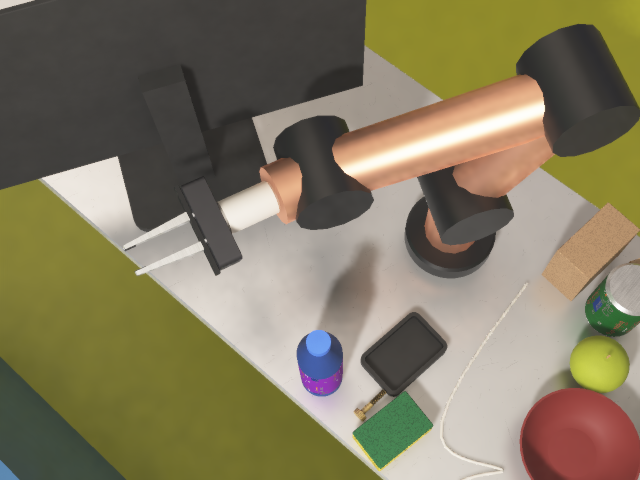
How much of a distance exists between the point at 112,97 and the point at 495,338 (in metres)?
0.622

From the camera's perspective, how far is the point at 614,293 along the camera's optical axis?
1089 millimetres

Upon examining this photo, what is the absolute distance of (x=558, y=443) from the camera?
3.678 feet

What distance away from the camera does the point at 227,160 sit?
4.232ft

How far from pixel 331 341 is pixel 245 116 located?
369 mm

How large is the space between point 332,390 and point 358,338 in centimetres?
9.0

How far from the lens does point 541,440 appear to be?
3.680 ft

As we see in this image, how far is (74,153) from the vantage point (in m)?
1.147

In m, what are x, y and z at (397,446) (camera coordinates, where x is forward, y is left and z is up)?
(1.094, -0.103, -0.273)

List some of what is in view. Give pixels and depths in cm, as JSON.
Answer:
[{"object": "tray", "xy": [403, 354], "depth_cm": 117.4}]

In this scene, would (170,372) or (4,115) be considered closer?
(4,115)

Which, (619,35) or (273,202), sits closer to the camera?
(273,202)

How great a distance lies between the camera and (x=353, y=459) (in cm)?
182.3

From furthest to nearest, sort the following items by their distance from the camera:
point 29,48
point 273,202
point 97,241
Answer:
1. point 97,241
2. point 273,202
3. point 29,48

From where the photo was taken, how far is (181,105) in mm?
1075

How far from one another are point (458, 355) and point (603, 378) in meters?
0.197

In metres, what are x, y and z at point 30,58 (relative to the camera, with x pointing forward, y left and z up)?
(0.945, 0.331, 0.207)

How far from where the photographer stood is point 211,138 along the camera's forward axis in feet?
4.283
